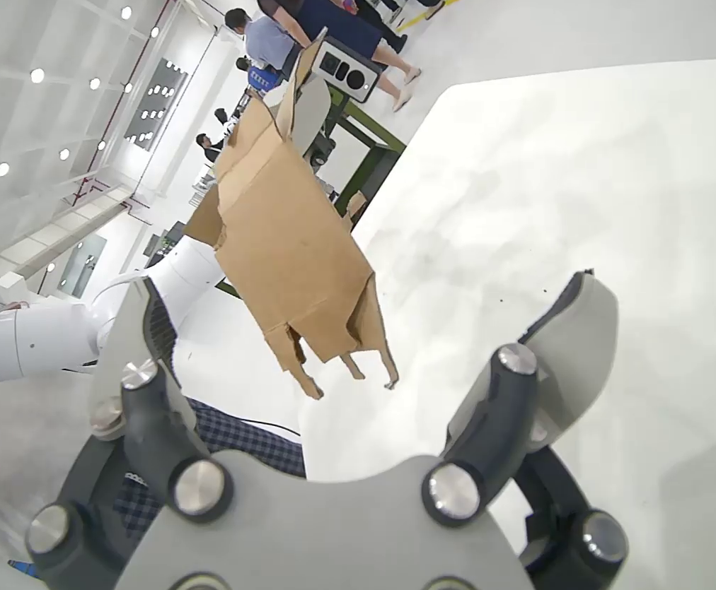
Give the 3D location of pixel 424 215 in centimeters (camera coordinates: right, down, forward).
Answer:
(9.2, -11.3, 47.6)

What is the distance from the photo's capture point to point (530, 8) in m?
1.535

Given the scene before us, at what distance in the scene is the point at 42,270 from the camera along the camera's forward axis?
15.116 feet

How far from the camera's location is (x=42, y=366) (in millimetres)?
417

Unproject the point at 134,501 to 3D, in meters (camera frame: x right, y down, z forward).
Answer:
(-0.386, 0.358, 0.580)

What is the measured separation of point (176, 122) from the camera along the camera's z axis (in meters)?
5.028

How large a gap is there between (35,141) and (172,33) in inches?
104.34

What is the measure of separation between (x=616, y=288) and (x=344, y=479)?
338 millimetres

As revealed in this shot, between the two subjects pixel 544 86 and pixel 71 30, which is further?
pixel 71 30

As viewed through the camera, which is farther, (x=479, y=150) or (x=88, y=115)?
(x=88, y=115)

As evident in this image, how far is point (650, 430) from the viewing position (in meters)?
0.197

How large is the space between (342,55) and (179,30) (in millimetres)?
6588

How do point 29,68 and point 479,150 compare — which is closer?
point 479,150

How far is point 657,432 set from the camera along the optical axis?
194 mm

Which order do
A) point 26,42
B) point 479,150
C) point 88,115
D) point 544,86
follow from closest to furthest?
1. point 544,86
2. point 479,150
3. point 26,42
4. point 88,115

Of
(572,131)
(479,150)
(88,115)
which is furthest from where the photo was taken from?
(88,115)

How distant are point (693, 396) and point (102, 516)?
0.264m

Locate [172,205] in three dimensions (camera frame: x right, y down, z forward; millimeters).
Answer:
(-3025, -1440, 5176)

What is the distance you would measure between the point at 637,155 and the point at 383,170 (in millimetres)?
855

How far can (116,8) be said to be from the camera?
155.40 inches

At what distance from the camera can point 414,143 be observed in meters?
0.598

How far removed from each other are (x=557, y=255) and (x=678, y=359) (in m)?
0.117

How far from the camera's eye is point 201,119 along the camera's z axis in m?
5.088
